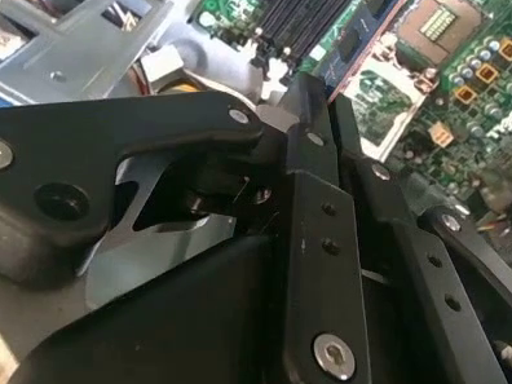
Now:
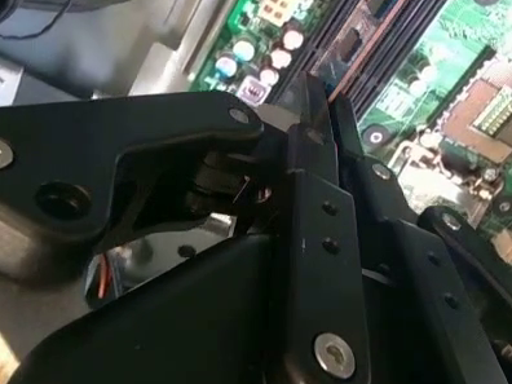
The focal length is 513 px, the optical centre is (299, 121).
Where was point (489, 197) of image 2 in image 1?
[428, 90]
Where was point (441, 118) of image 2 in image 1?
[397, 22]
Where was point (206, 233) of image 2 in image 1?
hidden
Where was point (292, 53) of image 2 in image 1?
out of view
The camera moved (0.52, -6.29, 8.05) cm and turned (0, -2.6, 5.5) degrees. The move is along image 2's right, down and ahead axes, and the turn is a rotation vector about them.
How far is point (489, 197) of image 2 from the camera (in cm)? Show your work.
In image 1: (428, 90)
Lens distortion: small
Without the rotation = (428, 90) rotated by (0, 2.6, -5.5) degrees = (449, 76)
Shift in y = 76 - 197 = -121 px
Pixels from centre = 76 - 121 = -45 px
Depth = (focal length * move down - pixels from centre * move ahead) / shift = (513 * (-6.29) - (-45) * 8.05) / (-121) = (-3226.77 - (-362.25)) / (-121) = -2864.52 / (-121) = 23.7 cm
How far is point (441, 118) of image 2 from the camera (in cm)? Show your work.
In image 1: (397, 22)
Lens distortion: small
Without the rotation = (397, 22) rotated by (0, 2.6, -5.5) degrees = (411, 11)
Shift in y = 11 - 118 = -107 px
Pixels from centre = 11 - 121 = -110 px
Depth = (focal length * move down - pixels from centre * move ahead) / shift = (513 * (-6.29) - (-110) * 8.05) / (-107) = (-3226.77 - (-885.5)) / (-107) = -2341.27 / (-107) = 21.9 cm
